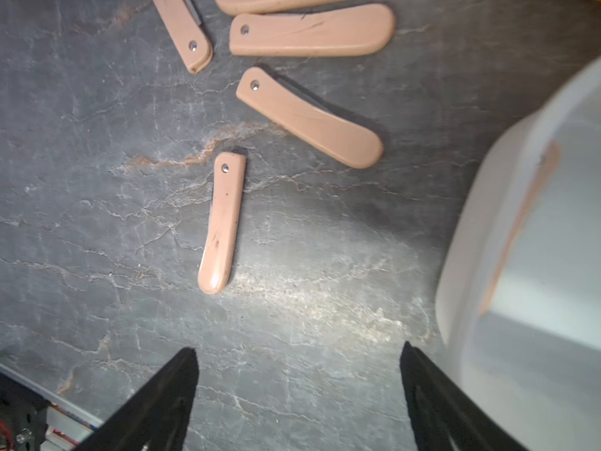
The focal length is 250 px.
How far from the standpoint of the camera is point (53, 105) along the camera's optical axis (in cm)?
20.3

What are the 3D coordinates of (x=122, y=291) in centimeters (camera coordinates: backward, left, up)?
(-21.8, 15.6, -5.4)

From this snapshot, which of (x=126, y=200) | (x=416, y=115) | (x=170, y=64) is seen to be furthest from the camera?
(x=126, y=200)

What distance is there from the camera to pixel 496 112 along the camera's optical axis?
14.0 cm

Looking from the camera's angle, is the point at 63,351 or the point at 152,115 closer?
the point at 152,115

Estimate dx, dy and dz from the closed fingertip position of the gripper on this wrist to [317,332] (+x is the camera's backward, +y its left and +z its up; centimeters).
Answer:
(-8.7, -1.3, -2.2)

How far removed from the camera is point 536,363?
0.155 meters

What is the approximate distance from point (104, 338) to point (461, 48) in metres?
0.340

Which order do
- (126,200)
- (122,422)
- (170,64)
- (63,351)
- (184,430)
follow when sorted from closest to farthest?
(122,422) → (184,430) → (170,64) → (126,200) → (63,351)

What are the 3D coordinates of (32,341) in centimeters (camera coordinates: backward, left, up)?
(-25.4, 27.4, -11.0)

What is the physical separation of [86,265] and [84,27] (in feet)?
0.589

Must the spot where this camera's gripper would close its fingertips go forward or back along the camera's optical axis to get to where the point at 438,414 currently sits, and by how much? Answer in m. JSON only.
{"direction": "back", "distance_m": 0.022}

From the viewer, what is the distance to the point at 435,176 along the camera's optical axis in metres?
0.151

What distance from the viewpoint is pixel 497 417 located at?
165 mm

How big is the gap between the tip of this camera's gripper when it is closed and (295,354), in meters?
0.102

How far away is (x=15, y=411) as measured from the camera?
0.871 feet

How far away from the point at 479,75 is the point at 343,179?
0.089m

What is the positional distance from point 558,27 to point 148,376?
0.359 metres

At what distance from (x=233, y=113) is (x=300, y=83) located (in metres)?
0.050

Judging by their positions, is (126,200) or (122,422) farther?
(126,200)

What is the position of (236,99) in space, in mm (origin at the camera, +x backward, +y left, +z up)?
(-170, 44, 81)

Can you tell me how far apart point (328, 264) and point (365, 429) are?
0.117 m

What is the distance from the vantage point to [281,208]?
0.175 m

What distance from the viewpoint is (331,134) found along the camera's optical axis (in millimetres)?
151

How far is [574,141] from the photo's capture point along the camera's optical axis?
135 mm

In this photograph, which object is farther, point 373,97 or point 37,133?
point 37,133

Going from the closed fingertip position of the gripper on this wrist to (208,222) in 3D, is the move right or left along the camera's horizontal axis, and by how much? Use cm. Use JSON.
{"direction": "left", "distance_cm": 6.8}
